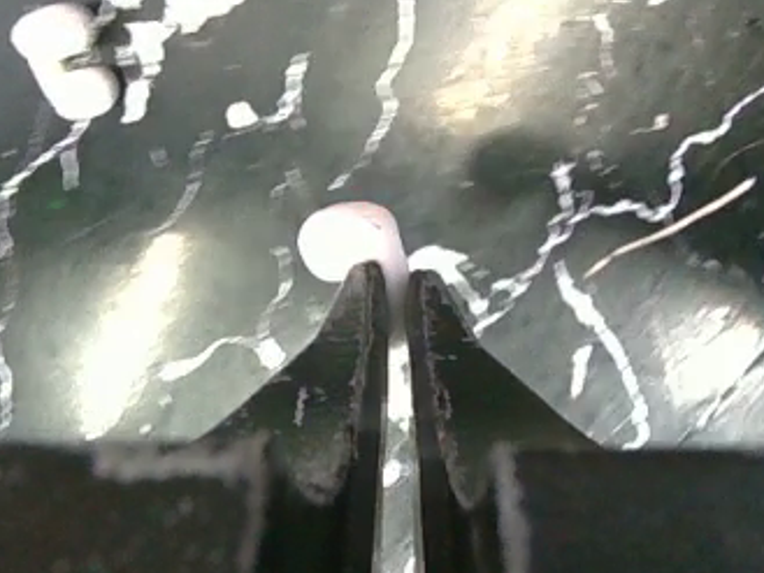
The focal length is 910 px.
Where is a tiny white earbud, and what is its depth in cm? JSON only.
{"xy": [349, 240], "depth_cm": 14.8}
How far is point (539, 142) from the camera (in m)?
0.17
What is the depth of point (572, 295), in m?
0.17
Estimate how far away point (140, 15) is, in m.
0.21
